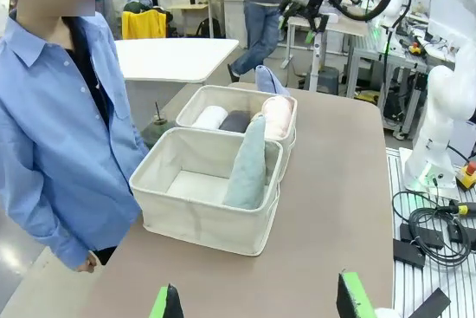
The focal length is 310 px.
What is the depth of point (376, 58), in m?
1.874
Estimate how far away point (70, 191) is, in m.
0.664
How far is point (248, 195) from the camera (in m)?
0.649
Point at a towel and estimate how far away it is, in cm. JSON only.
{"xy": [247, 182], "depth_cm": 64.2}
